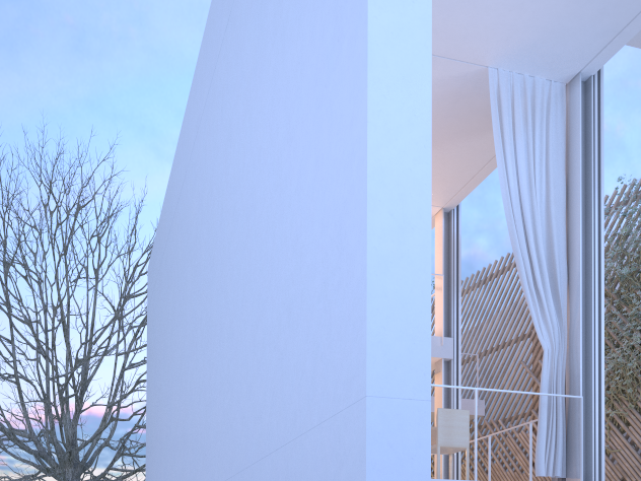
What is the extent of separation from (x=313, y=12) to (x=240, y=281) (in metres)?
1.38

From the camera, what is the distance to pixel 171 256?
24.7ft

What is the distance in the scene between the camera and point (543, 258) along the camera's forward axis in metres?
4.96

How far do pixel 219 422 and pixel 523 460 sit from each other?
4278 mm

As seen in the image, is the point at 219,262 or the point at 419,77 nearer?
the point at 419,77

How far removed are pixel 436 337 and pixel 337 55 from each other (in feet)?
12.9

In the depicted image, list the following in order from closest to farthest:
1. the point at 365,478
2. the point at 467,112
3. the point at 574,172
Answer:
1. the point at 365,478
2. the point at 574,172
3. the point at 467,112

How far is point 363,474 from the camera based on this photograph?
2.21 meters

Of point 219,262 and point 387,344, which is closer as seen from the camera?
point 387,344

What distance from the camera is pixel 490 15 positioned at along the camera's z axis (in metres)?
4.90

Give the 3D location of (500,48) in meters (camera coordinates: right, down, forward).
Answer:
(0.98, -0.97, 5.14)

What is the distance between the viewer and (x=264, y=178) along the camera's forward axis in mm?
3899

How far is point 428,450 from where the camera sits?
2.26 meters

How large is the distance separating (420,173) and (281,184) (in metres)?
1.10

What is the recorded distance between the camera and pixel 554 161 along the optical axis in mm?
5223

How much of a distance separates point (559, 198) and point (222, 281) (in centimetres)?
199

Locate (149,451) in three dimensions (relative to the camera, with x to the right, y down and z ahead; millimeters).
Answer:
(-1859, 2156, 8891)

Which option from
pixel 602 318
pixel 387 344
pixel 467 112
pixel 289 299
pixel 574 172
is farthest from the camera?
pixel 467 112

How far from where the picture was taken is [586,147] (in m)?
5.24

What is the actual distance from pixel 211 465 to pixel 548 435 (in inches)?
76.5

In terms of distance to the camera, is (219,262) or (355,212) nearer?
(355,212)

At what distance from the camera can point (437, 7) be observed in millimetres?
4860

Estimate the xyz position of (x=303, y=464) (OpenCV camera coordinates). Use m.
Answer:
(-0.06, 0.73, 2.81)
